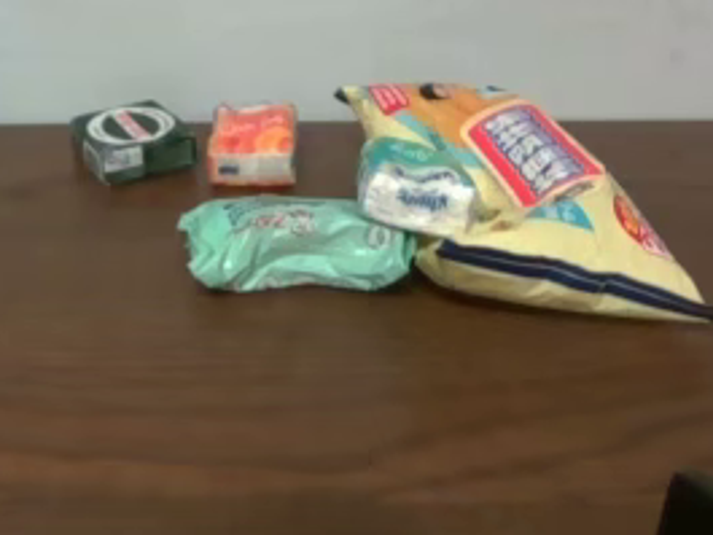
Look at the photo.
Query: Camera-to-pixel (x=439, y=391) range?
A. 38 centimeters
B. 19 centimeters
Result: A
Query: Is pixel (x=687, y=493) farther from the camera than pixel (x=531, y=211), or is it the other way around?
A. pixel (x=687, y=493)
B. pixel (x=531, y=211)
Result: B
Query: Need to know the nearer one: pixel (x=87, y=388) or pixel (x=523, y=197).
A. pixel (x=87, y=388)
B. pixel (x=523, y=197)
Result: A
